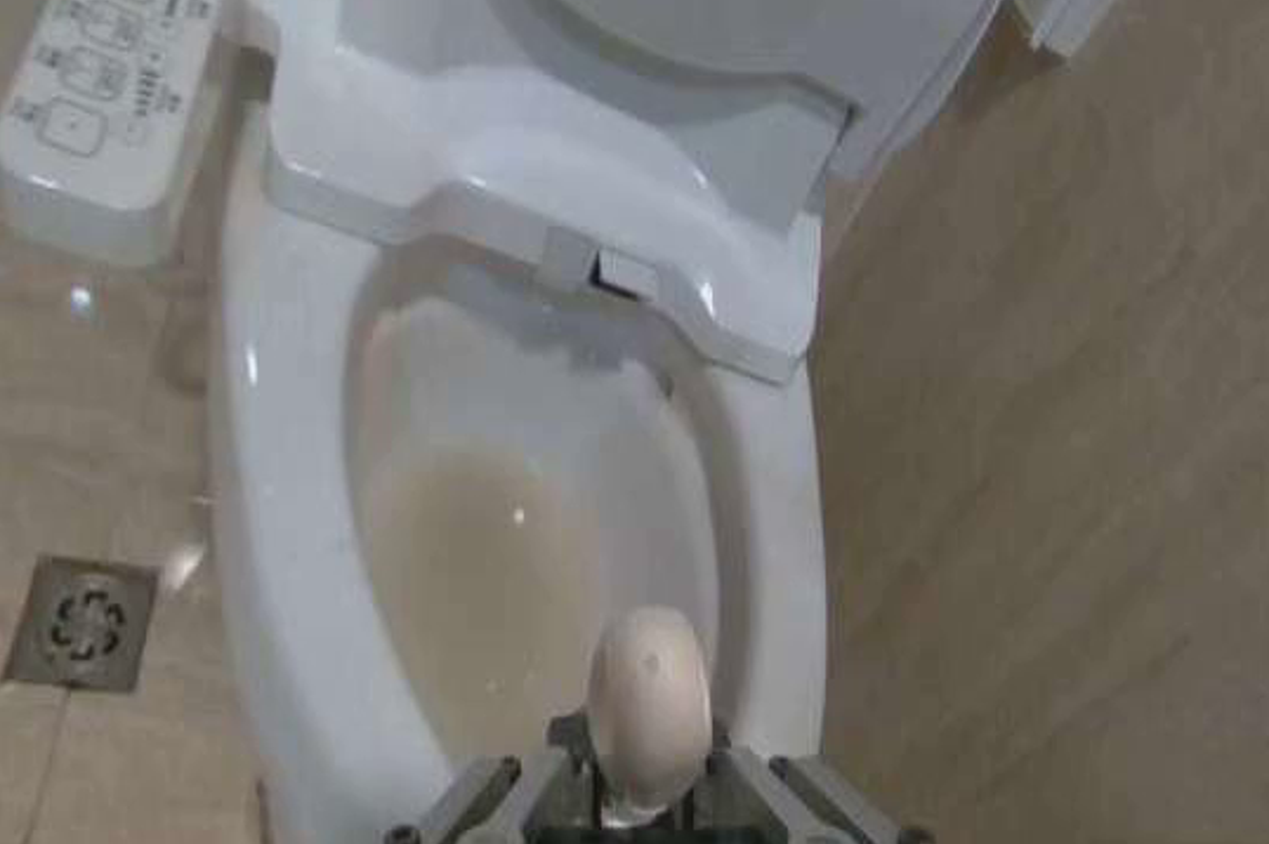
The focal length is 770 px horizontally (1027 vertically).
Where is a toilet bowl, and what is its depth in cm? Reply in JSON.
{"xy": [470, 460], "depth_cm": 60.9}
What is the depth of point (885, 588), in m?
0.880
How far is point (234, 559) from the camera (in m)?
0.365
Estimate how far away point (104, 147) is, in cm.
32.1
